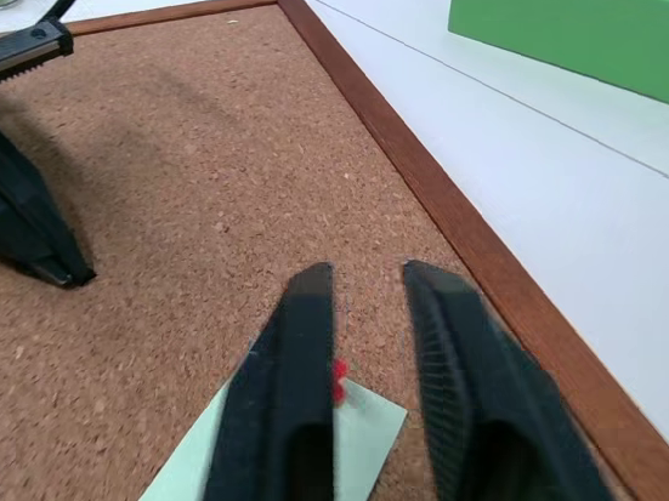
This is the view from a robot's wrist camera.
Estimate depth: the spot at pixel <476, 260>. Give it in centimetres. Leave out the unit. 17.0
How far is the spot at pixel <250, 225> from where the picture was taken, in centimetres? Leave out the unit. 18.3
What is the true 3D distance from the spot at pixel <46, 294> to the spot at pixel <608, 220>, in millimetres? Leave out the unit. 214
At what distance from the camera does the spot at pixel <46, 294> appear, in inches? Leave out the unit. 6.3
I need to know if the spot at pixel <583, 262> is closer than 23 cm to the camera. Yep
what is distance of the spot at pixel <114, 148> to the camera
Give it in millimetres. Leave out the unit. 214
